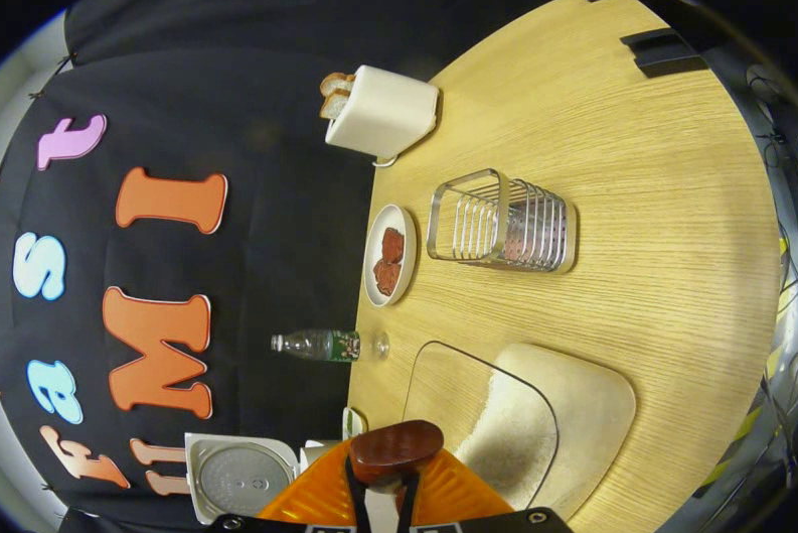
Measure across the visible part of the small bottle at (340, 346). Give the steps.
Physical size: about 21.6 cm
Edges: (270, 343), (387, 348)
Apparent size = sqrt((387 - 270)^2 + (348 - 343)^2) = 117 px
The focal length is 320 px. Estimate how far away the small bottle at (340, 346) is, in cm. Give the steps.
Depth = focal length * physical size / apparent size = 320 * 21.6 / 117 = 59.1 cm
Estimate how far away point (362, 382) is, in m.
0.75
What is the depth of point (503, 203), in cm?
20.8
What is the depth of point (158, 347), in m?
0.65
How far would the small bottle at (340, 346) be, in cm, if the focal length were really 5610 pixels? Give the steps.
Depth = focal length * physical size / apparent size = 5610 * 21.6 / 117 = 1035.7 cm
